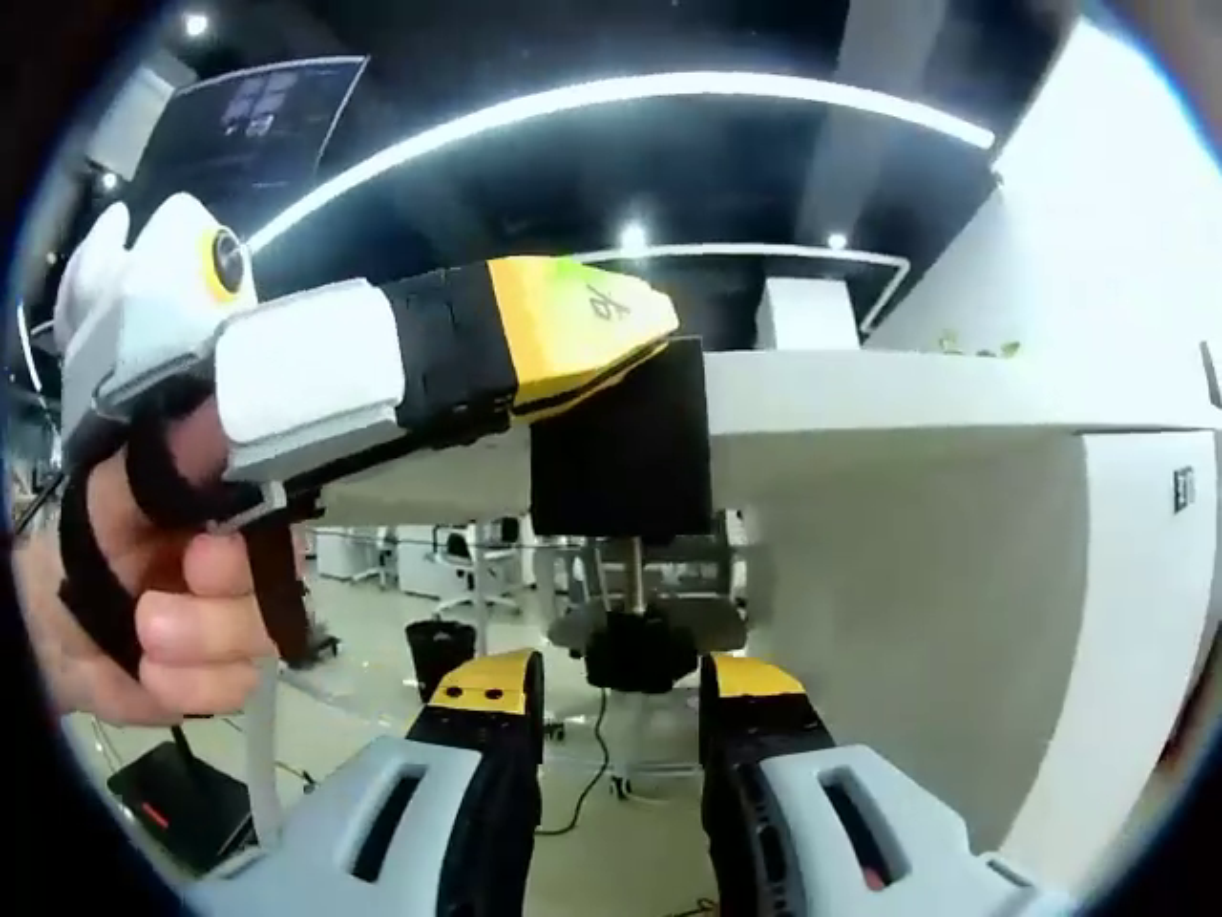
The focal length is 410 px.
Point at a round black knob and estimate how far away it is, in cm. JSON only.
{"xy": [642, 654], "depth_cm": 10.7}
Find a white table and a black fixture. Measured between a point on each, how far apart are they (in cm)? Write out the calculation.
White table: at (919, 411), depth ≈ 9.9 cm
Black fixture: at (621, 459), depth ≈ 10.6 cm
Offset across the image ≈ 9.1 cm
Depth offset = 10.6 − 9.9 = 0.7 cm
Distance = √(offset across the image² + depth offset²) = √(9.1² + 0.7²) = 9.1 cm
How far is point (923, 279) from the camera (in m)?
2.622
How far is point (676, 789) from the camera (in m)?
0.744
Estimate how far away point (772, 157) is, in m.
2.125
